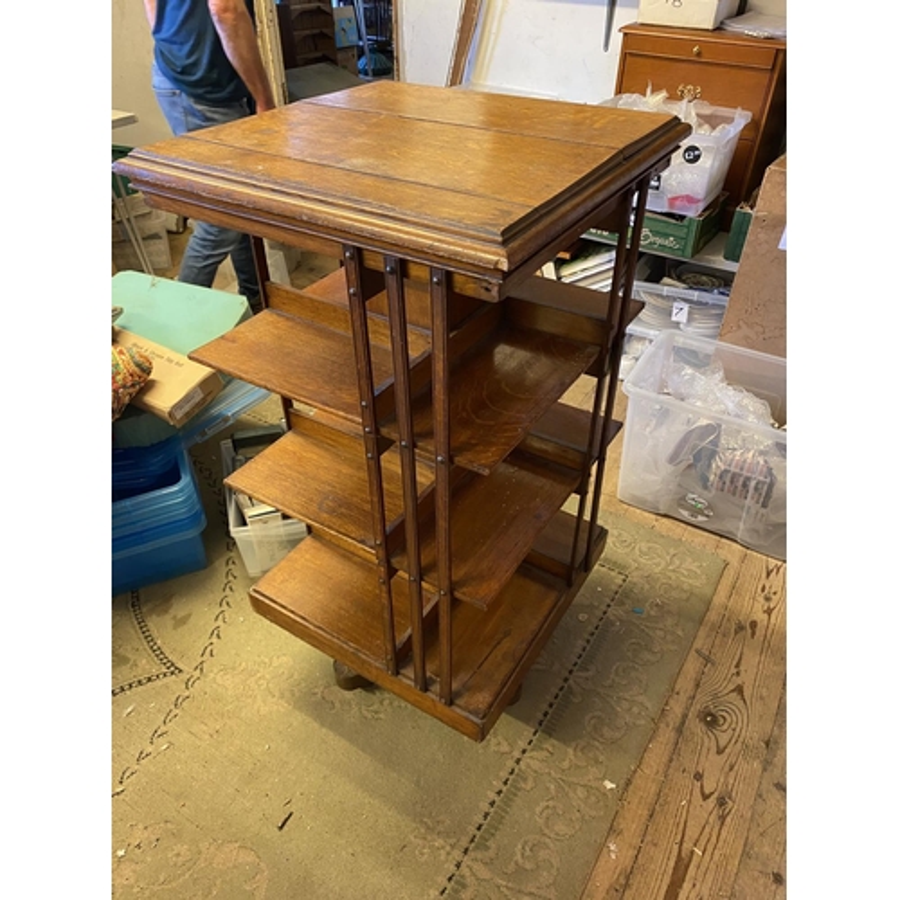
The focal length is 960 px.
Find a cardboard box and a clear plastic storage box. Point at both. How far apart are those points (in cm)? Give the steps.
Cardboard box: at (762, 272), depth ≈ 214.5 cm
Clear plastic storage box: at (708, 438), depth ≈ 202.7 cm
Offset in the image plane ≈ 40.2 cm
Depth offset = 214.5 - 202.7 = 11.8 cm
Total distance = √(offset in the image plane² + depth offset²) = √(40.2² + 11.8²) = 41.9 cm
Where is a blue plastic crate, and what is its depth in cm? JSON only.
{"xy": [159, 531], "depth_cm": 190.1}
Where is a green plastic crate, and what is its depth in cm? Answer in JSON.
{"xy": [675, 231], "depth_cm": 229.0}
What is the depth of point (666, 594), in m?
1.960
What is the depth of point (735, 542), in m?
2.082
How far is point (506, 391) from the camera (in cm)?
138.4
